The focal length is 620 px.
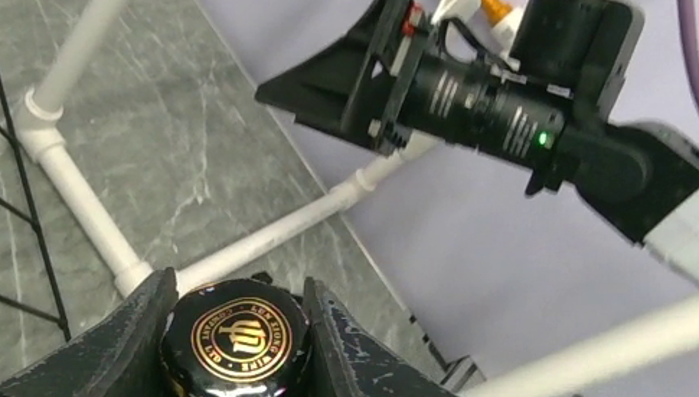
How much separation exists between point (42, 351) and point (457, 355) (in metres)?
0.536

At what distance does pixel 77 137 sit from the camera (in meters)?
0.575

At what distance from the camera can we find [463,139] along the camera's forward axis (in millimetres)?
452

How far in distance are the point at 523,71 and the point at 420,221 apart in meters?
0.394

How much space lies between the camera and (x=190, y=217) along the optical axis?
623 millimetres

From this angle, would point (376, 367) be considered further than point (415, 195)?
No

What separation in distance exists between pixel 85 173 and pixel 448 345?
1.661ft

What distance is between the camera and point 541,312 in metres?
0.761

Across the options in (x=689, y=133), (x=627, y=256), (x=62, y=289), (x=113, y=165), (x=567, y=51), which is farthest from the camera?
(x=627, y=256)

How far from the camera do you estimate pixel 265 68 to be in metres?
0.864

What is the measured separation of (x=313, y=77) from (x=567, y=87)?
16.8 centimetres

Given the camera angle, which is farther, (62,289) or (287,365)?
(62,289)

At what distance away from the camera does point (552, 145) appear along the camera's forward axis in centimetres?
42.0

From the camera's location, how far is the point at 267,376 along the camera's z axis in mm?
111

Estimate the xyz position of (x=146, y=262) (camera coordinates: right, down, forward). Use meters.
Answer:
(-0.188, 0.058, 0.555)

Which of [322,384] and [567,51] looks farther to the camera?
[567,51]

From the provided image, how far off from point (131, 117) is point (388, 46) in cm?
33.3

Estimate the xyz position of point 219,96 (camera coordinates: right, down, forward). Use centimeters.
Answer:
(-16.2, -12.7, 76.3)

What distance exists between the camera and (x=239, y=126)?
0.761 meters

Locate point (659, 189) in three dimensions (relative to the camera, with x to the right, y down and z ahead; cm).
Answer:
(18.0, -0.5, 39.0)

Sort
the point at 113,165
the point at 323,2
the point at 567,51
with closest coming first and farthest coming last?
the point at 567,51
the point at 113,165
the point at 323,2

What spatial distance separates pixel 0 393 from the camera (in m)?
0.073

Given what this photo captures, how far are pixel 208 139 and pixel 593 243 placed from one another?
17.40 inches
